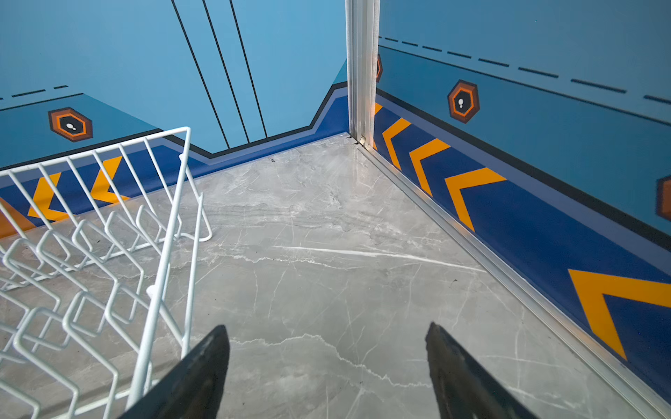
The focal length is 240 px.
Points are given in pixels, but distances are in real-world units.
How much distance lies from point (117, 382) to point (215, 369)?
0.656ft

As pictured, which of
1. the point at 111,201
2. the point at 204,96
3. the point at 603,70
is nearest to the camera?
the point at 603,70

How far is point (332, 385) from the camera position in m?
0.185

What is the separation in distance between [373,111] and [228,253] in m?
0.363

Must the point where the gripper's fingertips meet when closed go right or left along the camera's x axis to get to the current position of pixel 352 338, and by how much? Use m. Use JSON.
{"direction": "right", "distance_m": 0.023}

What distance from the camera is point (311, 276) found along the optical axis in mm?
254

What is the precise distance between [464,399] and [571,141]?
24.1 centimetres

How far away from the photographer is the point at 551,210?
233 millimetres

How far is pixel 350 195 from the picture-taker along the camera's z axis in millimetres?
342

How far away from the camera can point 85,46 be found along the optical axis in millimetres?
298

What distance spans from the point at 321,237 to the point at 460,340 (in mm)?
166

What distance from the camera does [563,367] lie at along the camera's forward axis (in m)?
0.180

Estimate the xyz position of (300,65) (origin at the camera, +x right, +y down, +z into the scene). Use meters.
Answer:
(-0.048, -0.226, 0.412)

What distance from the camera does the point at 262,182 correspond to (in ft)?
1.256

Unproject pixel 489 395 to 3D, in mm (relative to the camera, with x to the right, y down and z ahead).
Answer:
(42, 46, 60)

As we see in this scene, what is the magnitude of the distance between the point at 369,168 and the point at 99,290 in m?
0.376

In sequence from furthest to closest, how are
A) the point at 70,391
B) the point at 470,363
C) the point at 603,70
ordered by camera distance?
the point at 70,391 > the point at 603,70 > the point at 470,363

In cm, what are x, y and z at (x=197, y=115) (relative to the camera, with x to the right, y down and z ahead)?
(-21.7, -13.6, 39.1)

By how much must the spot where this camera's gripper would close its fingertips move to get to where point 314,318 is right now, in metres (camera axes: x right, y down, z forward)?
(-0.011, 0.052, 0.128)

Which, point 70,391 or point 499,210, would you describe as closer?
point 70,391

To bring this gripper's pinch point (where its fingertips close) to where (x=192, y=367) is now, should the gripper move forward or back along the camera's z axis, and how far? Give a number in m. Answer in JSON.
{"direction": "back", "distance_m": 0.023}

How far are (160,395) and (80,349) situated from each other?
0.259m

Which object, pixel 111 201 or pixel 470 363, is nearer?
pixel 470 363

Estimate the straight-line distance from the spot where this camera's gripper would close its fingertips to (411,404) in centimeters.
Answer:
13.4

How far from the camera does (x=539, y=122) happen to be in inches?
8.70

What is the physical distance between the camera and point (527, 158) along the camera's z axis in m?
0.240

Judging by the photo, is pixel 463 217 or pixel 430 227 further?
pixel 463 217
